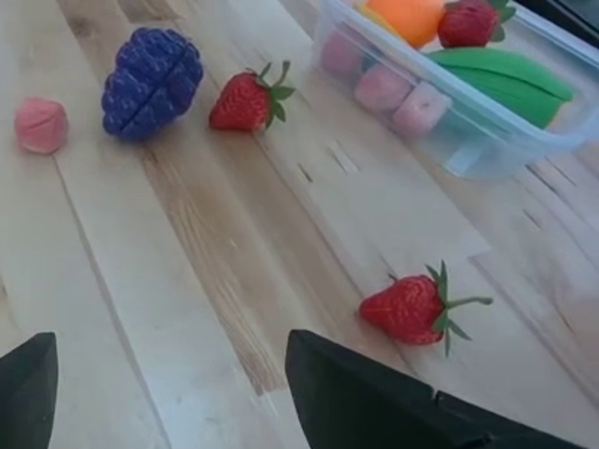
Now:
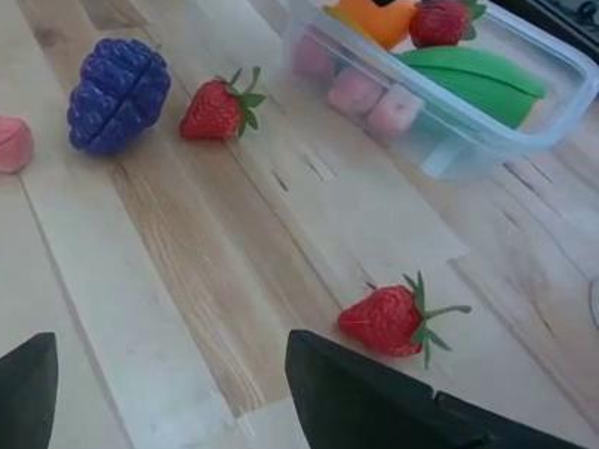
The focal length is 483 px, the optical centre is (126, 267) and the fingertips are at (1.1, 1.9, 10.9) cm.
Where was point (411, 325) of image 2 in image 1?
[433, 313]
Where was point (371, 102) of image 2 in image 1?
[397, 100]
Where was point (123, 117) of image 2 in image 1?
[156, 104]
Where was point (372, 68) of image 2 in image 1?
[401, 66]
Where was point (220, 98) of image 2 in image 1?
[250, 90]
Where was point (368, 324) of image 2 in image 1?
[390, 312]
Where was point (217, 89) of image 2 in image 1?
[247, 81]
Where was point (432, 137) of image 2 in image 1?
[457, 135]
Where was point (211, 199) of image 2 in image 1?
[237, 187]
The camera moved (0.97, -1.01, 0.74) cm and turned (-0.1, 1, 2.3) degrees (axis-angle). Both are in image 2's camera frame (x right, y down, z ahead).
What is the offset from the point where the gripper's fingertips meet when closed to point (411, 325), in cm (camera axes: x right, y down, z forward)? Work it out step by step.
Same point in image 1: (433, 313)
Lens distortion: small
With the camera's turn undone = (433, 313) rotated by (0.1, -1, -2.3) degrees = (423, 300)
Disparity in y = 300 - 325 = -25 px
Pixels from centre = 300 - 267 = 33 px
Depth = (focal length * move down - pixels from centre * move ahead) / disparity = (483 * (-1.01) - 33 * 0.74) / (-25) = (-487.83 - 24.42) / (-25) = -512.25 / (-25) = 20.5 cm
Right of the camera = (x - centre x) * depth / focal length = (411 - 126) * 20.5 / 483 = 12.1 cm
Down from the camera = (y - centre y) * depth / focal length = (325 - 267) * 20.5 / 483 = 2.5 cm
From the fingertips = (right, down, depth) - fingertips = (12.1, 2.5, 20.5) - (1.1, 1.9, 10.9) = (11.0, 0.6, 9.6) cm
Between the fingers? no
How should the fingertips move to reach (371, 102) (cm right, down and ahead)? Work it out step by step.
Same point in image 1: (397, 100)
Lens distortion: small
With the camera's turn undone = (397, 100) rotated by (0.1, -1, -2.3) degrees = (379, 90)
Disparity in y = 90 - 102 = -12 px
Pixels from centre = 90 - 267 = -177 px
Depth = (focal length * move down - pixels from centre * move ahead) / disparity = (483 * (-1.01) - (-177) * 0.74) / (-12) = (-487.83 - (-130.98)) / (-12) = -356.85 / (-12) = 29.7 cm
Right of the camera ≈ 15.2 cm
Down from the camera ≈ -10.2 cm
From the fingertips = (right, down, depth) - fingertips = (15.2, -10.2, 29.7) - (1.1, 1.9, 10.9) = (14.1, -12.1, 18.8) cm
Between the fingers? no
